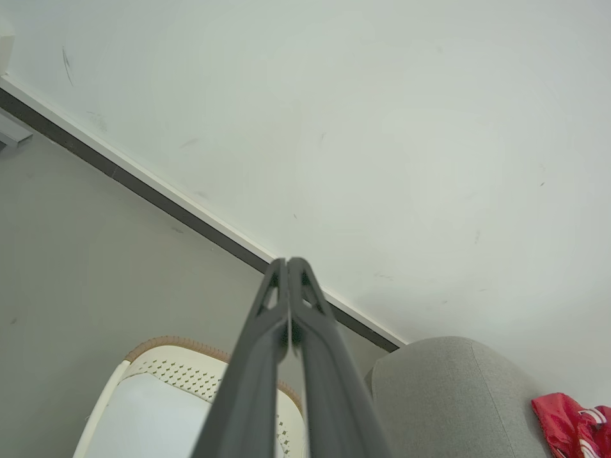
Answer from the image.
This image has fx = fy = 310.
[request] Can you tell me whether the point at 233,108 or the point at 575,382 is closer to the camera?
[reply] the point at 233,108
[request] What distance separates the point at 514,244 from the point at 575,382? In mm, please.
[reply] 658 millimeters
[request] Compute the depth of the point at 95,153 in camera coordinates. In mm, please.
[reply] 648 millimeters
[request] Camera-to-point at 514,244 range? In mm, please.
[reply] 759 millimeters
[request] Depth to the point at 11,66, please. In mm, please.
[reply] 559 millimeters
[request] camera to the point at 267,221 distance pls
In mm, please.
[reply] 748 millimeters
[request] Please determine how far apart the point at 233,108 and the point at 95,153 are. In mm, please.
[reply] 330 millimeters
[request] Camera distance of the point at 535,289? In mm, please.
[reply] 837 millimeters
